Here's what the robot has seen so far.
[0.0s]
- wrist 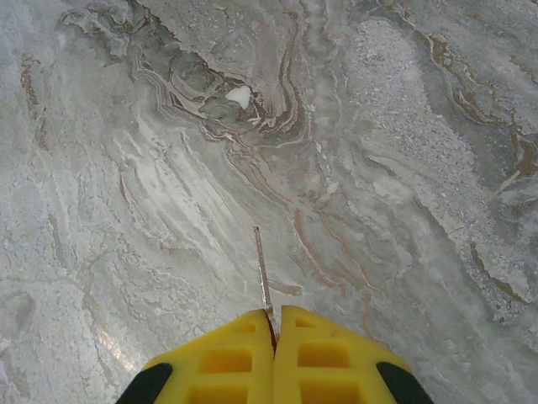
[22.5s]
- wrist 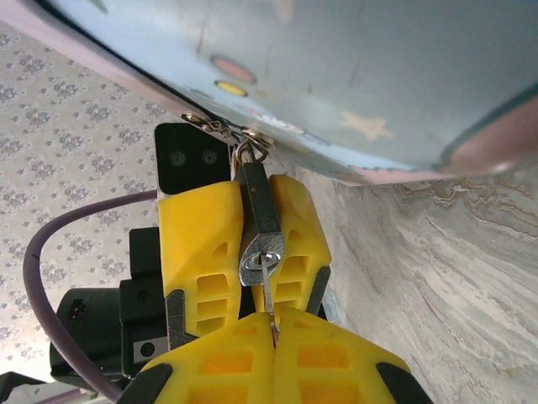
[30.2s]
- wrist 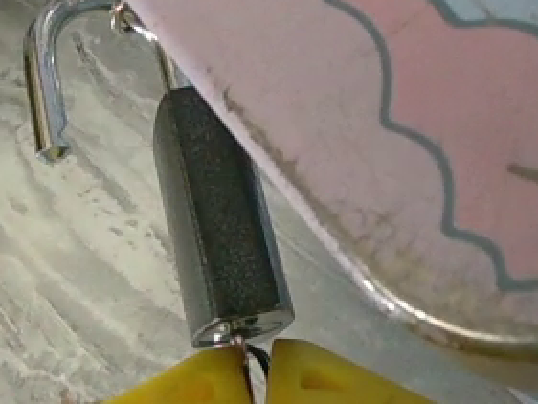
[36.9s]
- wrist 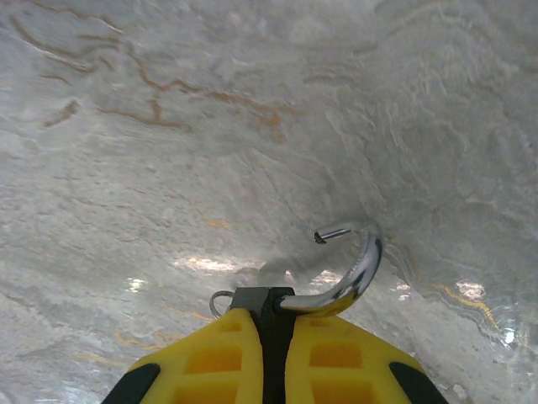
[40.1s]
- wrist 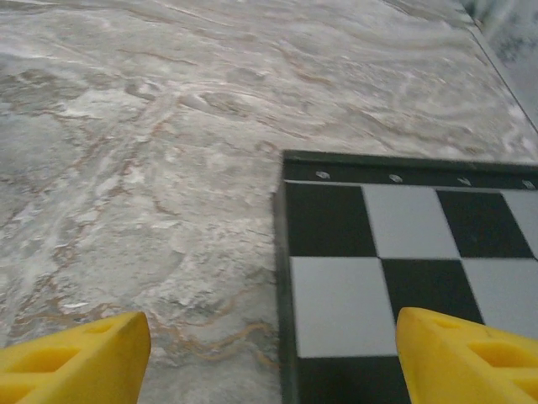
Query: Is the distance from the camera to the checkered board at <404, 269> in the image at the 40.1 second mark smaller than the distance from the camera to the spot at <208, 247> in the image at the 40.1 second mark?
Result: Yes.
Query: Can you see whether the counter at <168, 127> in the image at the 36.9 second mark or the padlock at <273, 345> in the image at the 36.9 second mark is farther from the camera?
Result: counter
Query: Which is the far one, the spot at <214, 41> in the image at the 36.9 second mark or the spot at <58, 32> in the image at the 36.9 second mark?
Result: spot at <58, 32> in the image at the 36.9 second mark
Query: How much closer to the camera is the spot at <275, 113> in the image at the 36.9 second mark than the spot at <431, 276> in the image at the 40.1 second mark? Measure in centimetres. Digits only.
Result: 2.2
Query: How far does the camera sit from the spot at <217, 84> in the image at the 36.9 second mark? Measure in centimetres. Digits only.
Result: 12.6
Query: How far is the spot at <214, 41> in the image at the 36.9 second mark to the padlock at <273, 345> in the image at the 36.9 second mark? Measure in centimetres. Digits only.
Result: 10.7
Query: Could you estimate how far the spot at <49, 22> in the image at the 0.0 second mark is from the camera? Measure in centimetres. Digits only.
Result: 32.5
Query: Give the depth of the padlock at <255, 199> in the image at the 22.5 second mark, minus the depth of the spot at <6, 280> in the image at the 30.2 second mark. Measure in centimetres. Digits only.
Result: -7.2
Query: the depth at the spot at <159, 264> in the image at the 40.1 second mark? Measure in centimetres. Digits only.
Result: 17.4
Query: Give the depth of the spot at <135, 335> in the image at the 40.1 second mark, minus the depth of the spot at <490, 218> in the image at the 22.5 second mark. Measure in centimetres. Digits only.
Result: -6.9
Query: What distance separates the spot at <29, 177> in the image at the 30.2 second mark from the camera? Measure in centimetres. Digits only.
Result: 17.4
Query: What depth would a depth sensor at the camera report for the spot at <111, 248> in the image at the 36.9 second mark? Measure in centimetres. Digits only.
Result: 16.0
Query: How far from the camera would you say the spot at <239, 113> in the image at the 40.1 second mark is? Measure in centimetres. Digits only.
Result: 24.4
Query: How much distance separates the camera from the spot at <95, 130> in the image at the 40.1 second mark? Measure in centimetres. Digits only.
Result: 21.8
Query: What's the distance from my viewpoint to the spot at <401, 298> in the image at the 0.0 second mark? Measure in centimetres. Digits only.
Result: 18.5
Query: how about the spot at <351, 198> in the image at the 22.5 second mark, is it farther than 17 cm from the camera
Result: Yes.
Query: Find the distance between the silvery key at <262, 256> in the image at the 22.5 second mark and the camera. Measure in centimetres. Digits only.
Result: 9.6
